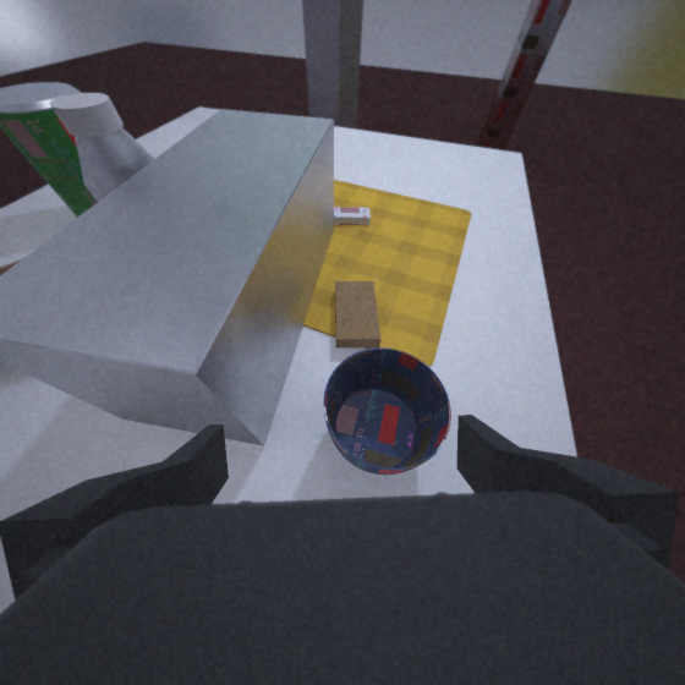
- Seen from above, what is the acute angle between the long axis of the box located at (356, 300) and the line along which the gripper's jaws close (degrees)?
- 89 deg.
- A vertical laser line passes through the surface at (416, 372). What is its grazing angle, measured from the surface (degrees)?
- 3 deg.
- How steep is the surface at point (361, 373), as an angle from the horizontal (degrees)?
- 82 deg.
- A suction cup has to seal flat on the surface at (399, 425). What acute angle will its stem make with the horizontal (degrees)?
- 90 deg.
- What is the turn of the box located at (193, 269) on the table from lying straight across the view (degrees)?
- 80 deg.
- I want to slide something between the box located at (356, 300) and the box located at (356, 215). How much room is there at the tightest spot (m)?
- 0.110 m.
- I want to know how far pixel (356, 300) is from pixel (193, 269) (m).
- 0.140 m.
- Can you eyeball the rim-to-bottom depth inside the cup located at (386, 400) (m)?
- 0.045 m.
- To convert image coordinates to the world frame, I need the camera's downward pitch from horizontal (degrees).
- 56 deg.
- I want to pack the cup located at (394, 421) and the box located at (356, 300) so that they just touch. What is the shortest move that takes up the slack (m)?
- 0.035 m.
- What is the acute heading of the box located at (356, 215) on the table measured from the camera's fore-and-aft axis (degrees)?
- 87 deg.
